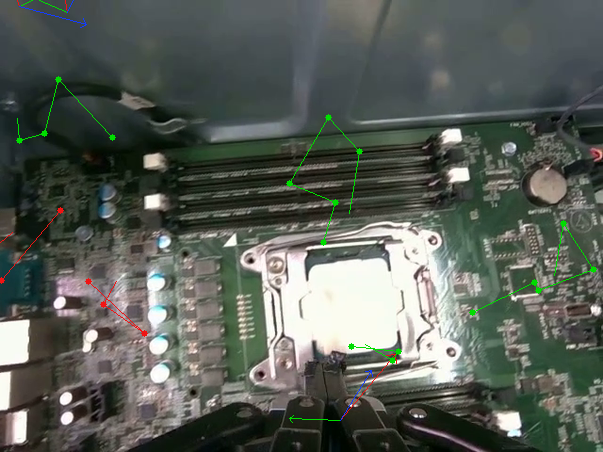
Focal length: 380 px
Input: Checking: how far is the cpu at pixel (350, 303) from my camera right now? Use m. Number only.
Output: 0.181
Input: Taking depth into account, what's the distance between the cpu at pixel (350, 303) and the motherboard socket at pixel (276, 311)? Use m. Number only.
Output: 0.036
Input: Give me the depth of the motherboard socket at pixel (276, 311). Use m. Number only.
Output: 0.181
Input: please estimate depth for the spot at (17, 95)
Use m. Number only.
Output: 0.140
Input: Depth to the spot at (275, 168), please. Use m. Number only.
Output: 0.198
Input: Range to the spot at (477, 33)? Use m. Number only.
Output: 0.136
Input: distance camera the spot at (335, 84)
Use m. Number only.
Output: 0.161
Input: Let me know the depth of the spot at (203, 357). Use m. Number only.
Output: 0.174
